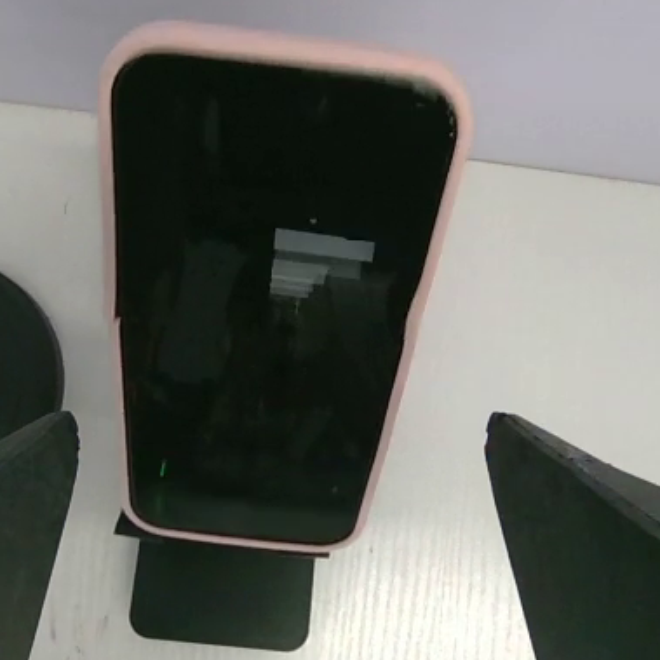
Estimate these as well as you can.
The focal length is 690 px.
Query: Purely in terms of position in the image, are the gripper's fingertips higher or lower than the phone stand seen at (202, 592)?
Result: Higher
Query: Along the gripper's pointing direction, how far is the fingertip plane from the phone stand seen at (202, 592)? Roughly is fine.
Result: 18 mm
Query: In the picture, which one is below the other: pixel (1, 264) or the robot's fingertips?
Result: The robot's fingertips
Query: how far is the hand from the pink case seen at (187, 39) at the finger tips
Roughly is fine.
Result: 81 mm
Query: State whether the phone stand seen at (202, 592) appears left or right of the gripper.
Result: Left
